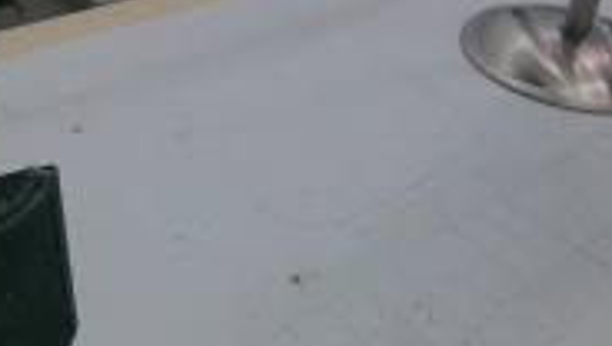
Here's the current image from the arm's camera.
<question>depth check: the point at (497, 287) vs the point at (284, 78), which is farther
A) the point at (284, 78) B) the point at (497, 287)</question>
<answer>A)</answer>
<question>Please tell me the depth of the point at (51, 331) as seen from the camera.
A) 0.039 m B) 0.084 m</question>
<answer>B)</answer>
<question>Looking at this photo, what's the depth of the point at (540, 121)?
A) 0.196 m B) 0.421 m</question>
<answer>B)</answer>
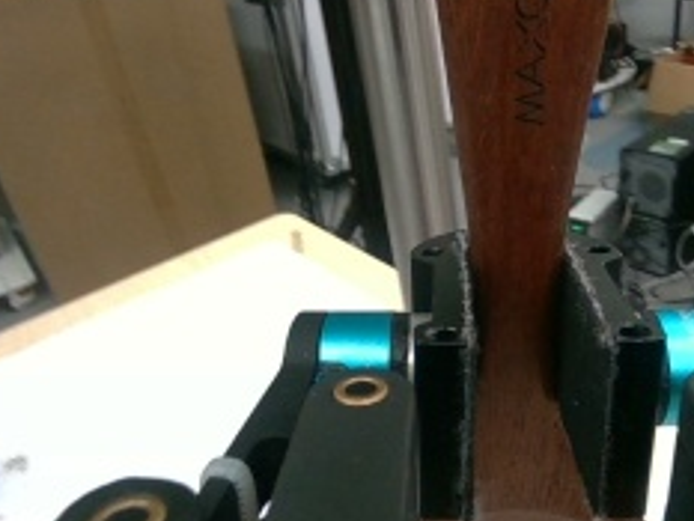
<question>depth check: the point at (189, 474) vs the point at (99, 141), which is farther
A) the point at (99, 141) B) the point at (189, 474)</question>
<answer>A)</answer>
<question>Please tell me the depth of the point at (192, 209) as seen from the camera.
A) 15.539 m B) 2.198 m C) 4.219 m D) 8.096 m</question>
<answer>B)</answer>
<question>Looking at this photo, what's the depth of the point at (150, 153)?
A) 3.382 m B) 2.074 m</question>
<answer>B)</answer>
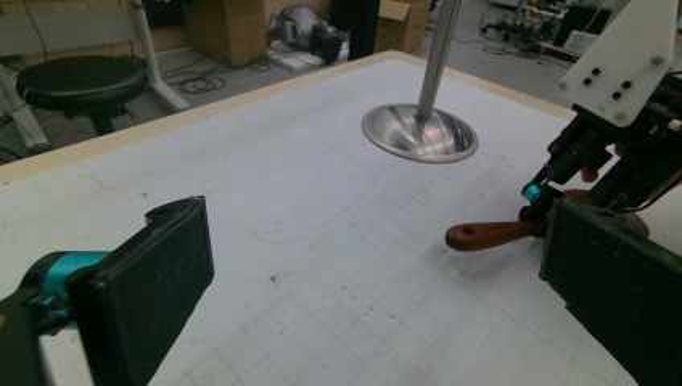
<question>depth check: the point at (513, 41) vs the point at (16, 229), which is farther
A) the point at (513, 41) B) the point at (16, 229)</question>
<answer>A)</answer>
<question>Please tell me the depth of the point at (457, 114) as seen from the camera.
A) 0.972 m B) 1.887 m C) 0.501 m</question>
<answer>C)</answer>
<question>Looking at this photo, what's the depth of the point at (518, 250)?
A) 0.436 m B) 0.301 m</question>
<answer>B)</answer>
